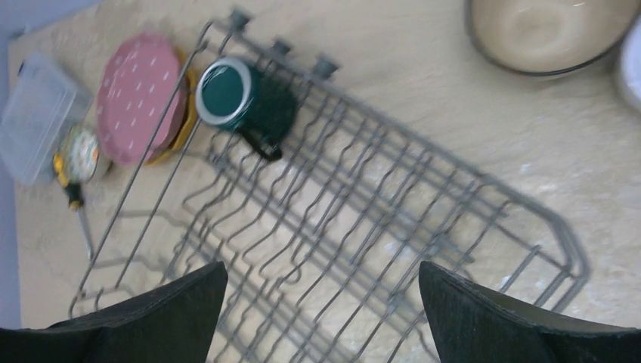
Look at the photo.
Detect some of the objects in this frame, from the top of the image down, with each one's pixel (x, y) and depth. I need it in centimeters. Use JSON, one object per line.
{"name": "beige bowl", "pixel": [540, 38], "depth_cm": 31.6}
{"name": "pink round plate", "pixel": [139, 79], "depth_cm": 49.1}
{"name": "dark green mug", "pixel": [232, 95], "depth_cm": 34.1}
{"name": "clear plastic container", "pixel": [44, 102], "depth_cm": 56.6}
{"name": "yellow round plate", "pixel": [184, 133], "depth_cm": 46.8}
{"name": "screwdriver", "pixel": [72, 190], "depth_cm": 56.4}
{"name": "metal dish rack", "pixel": [321, 246], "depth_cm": 40.6}

